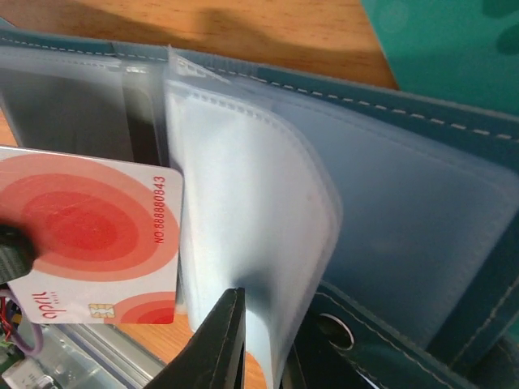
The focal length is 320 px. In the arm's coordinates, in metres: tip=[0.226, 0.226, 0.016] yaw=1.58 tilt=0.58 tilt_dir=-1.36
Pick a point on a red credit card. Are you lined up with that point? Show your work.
Red credit card: at (89, 235)
Spot straight below the gripper: (259, 305)
Offset right in the picture ≈ -0.046 m
Offset up in the picture ≈ 0.019 m
Picture right, in the arm's axes = (cos(yaw), sin(yaw)) = (cos(1.58), sin(1.58)) = (-0.009, 1.000)
Picture up, in the arm's axes = (-sin(yaw), cos(yaw)) = (-1.000, -0.009)
Move = offset right × picture right + offset up × picture up = -0.046 × (-0.009, 1.000) + 0.019 × (-1.000, -0.009) = (-0.019, -0.046) m
Goal = tip + move = (0.226, 0.226) + (-0.019, -0.046) = (0.207, 0.180) m
Distance to move = √((-0.019)² + (-0.046)²) = 0.050 m
Lined up (within 0.02 m)? 0.050 ≥ 0.02, so no
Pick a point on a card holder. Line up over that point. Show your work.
Card holder: at (422, 243)
Spot straight below the gripper: (259, 305)
Offset right in the picture ≈ 0.035 m
Offset up in the picture ≈ 0.036 m
Picture right, in the arm's axes = (cos(yaw), sin(yaw)) = (cos(1.58), sin(1.58)) = (-0.009, 1.000)
Picture up, in the arm's axes = (-sin(yaw), cos(yaw)) = (-1.000, -0.009)
Move = offset right × picture right + offset up × picture up = 0.035 × (-0.009, 1.000) + 0.036 × (-1.000, -0.009) = (-0.036, 0.035) m
Goal = tip + move = (0.226, 0.226) + (-0.036, 0.035) = (0.190, 0.261) m
Distance to move = √((-0.036)² + 0.035²) = 0.050 m
Lined up before moving (within 0.02 m)? 0.050 ≥ 0.02, so no
